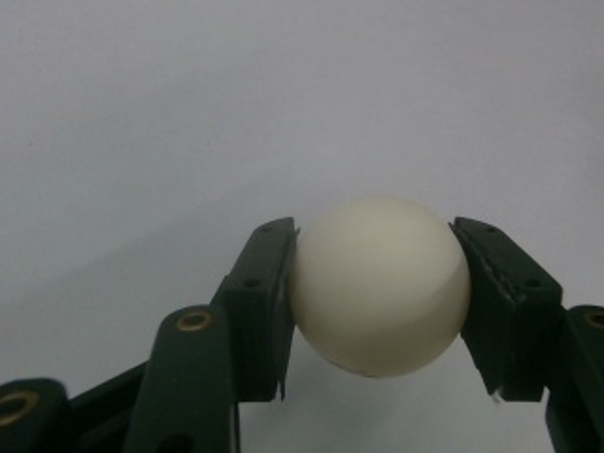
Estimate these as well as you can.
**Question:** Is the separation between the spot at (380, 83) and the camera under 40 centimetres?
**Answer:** Yes.

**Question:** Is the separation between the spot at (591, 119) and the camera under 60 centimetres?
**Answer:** Yes.

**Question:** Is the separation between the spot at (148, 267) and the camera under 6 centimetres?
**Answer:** No.

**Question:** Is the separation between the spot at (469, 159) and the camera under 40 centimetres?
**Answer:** Yes.

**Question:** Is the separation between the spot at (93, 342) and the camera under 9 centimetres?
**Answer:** No.

